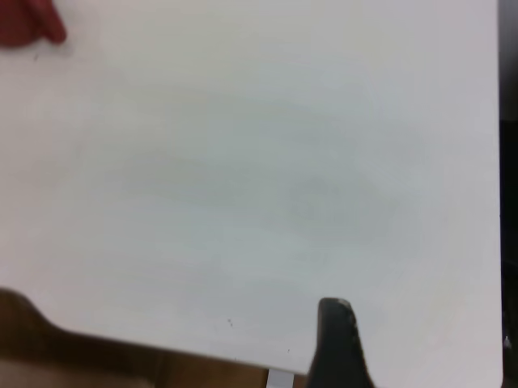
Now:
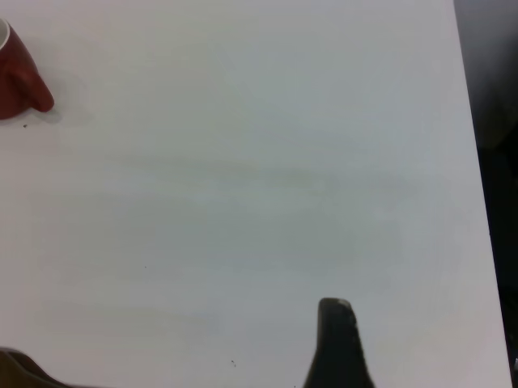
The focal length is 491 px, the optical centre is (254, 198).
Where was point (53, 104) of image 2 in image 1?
[67, 35]
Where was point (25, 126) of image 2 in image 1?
[36, 56]
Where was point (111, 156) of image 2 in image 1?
[123, 98]
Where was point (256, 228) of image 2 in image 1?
[266, 189]
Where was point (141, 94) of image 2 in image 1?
[159, 33]
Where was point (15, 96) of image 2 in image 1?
[28, 24]
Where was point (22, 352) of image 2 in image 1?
[21, 292]
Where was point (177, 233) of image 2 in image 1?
[186, 186]
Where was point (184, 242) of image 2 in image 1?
[193, 197]
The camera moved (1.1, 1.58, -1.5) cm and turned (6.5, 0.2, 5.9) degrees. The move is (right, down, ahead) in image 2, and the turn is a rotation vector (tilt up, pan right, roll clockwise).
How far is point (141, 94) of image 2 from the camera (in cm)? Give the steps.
In image 1: (159, 33)
Lens distortion: small
With the camera's turn undone = (159, 33) rotated by (-6.5, -0.2, -5.9) degrees = (147, 103)
Parallax in y = 103 - 94 = 9 px, too small to triangulate
Depth by eye ~ 59.7 cm
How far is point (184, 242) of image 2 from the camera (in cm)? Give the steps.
In image 1: (193, 197)
Lens distortion: small
With the camera's turn undone = (193, 197) rotated by (-6.5, -0.2, -5.9) degrees = (194, 259)
Parallax in y = 259 - 242 = 17 px
Pixels from centre = 259 - 198 = 61 px
Depth = (focal length * move down - pixels from centre * move ahead) / parallax = (491 * 1.58 - 61 * (-1.5)) / 17 = (775.78 - (-91.5)) / 17 = 867.28 / 17 = 51.0 cm
